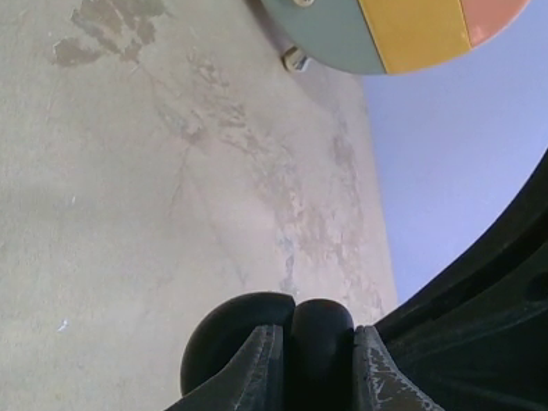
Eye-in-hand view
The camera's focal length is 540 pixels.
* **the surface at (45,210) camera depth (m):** 0.25
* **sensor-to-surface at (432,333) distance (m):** 0.14
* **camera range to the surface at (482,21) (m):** 0.46
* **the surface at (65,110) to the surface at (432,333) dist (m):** 0.21
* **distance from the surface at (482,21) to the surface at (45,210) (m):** 0.38
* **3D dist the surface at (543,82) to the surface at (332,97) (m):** 0.31
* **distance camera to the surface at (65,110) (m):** 0.28
